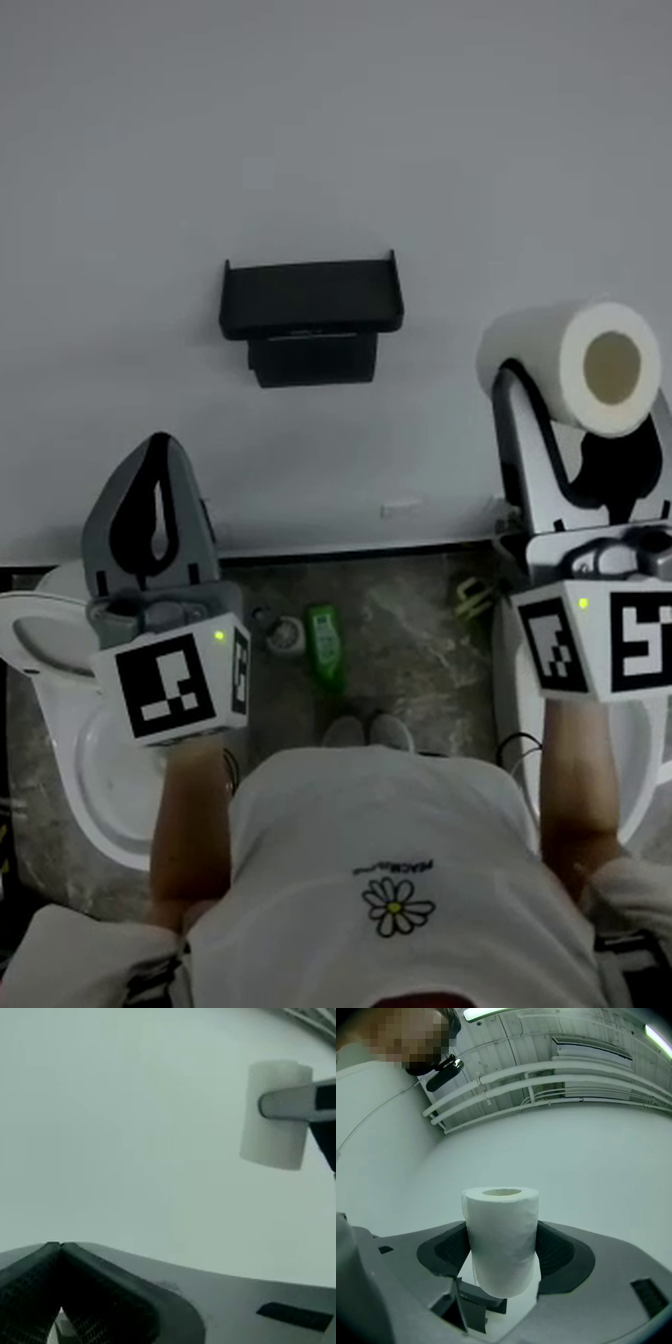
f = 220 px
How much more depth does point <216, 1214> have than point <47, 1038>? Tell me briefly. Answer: by 44.8 centimetres
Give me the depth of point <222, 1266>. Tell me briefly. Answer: 113.3 centimetres from the camera.
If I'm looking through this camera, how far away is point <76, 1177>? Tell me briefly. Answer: The camera is 72.3 centimetres from point <76, 1177>.
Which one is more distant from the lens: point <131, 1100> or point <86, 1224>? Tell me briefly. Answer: Point <131, 1100>, it's more distant.
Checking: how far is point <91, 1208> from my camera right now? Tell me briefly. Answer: About 75.4 centimetres.
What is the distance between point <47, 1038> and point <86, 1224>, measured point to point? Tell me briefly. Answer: They're about 72.1 centimetres apart.
